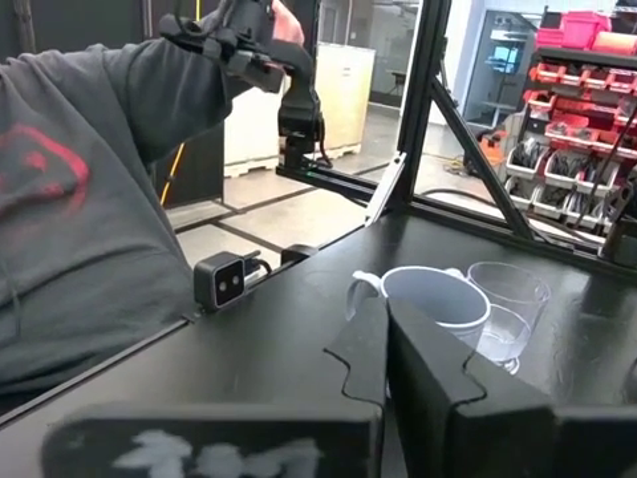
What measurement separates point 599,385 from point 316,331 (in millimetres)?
272

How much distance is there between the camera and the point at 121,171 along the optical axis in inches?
26.55

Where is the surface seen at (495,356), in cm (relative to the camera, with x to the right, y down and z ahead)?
(16.0, 10.6, 37.7)

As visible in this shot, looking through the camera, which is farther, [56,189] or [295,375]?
[56,189]

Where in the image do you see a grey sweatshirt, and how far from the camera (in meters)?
(35, 199), 0.572 meters

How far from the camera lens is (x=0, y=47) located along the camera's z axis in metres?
1.883

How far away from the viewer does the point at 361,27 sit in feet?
14.553

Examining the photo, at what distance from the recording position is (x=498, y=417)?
4.3 centimetres

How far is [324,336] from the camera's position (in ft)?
1.370

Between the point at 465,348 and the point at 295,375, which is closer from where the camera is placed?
the point at 465,348

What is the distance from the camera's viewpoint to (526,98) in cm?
219.4

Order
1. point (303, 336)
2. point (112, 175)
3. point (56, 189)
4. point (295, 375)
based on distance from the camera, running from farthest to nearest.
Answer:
point (112, 175) → point (56, 189) → point (303, 336) → point (295, 375)

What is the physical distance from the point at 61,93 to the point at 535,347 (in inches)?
27.37

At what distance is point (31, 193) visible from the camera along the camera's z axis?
22.21 inches

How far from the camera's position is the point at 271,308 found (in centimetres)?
45.5

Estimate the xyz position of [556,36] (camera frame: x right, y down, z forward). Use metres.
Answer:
(1.174, -0.997, 2.037)

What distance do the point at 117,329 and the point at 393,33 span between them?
4475 mm

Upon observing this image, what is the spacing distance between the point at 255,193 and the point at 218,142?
58.1cm
